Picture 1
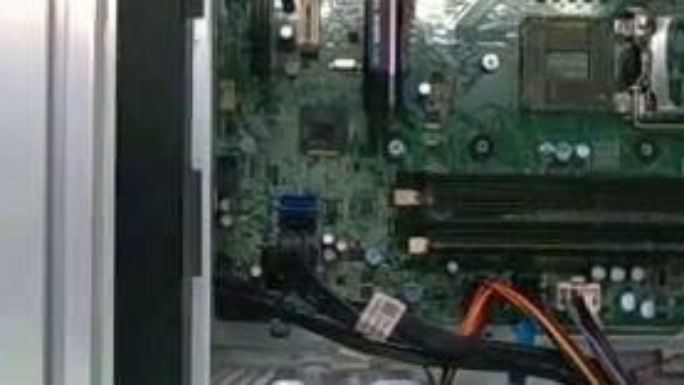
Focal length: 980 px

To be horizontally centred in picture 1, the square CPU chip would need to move left.
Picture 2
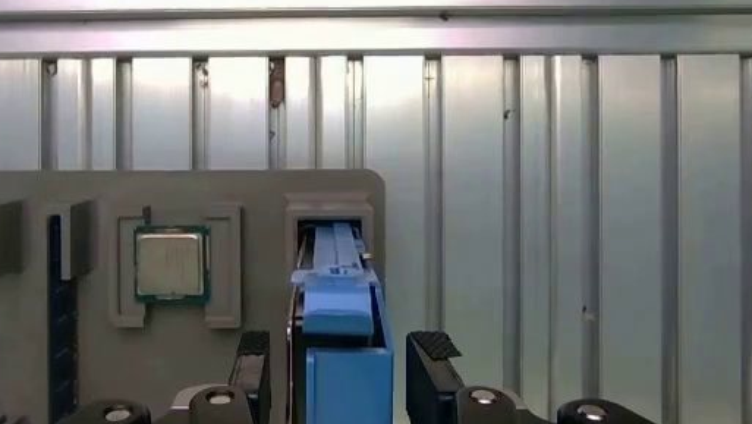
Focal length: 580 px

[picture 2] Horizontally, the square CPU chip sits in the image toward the left.
